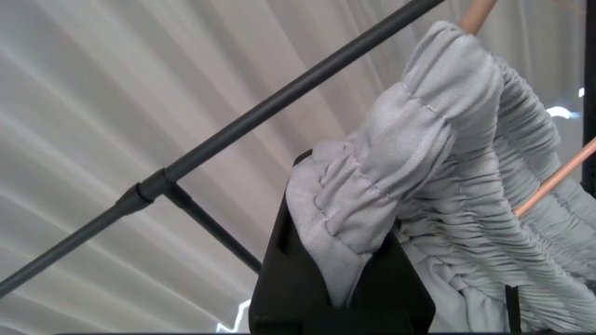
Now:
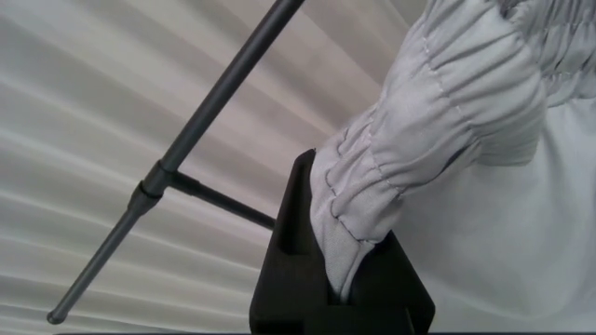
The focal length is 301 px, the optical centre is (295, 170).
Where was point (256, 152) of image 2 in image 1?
[227, 181]
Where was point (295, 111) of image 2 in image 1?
[275, 153]
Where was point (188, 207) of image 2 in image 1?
[142, 218]
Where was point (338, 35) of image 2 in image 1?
[330, 99]
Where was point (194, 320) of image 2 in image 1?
out of view
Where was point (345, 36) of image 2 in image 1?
[336, 102]
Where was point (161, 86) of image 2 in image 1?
[159, 97]
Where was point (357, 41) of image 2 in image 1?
[344, 108]
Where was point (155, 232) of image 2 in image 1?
[97, 236]
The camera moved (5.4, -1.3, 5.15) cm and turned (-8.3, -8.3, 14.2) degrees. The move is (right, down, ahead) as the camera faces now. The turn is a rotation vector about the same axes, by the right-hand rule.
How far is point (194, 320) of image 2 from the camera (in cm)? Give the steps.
Match in image 1: out of view, so can't triangulate
Depth ≈ 159.2 cm
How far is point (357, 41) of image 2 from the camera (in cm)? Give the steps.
Match in image 1: (344, 108)
Lens distortion: small
Without the rotation = (344, 108) rotated by (8.3, 8.3, -14.2) degrees = (369, 42)
Disparity in x = 369 - 357 = 12 px
Pixels from centre = 369 - 295 = 74 px
Depth = (focal length × move right - pixels from centre × move ahead) / disparity = (301 × 5.4 - 74 × 5.15) / 12 = (1625.4 - 381.1) / 12 = 1244.3 / 12 = 103.7 cm
